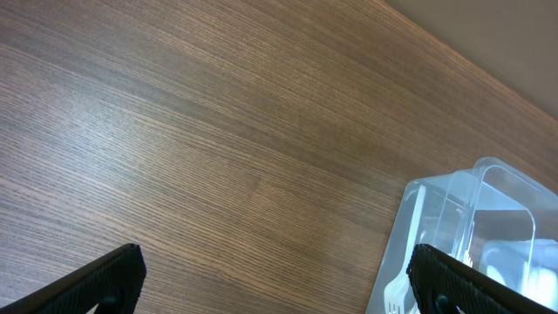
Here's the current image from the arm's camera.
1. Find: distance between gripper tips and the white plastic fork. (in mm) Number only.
275
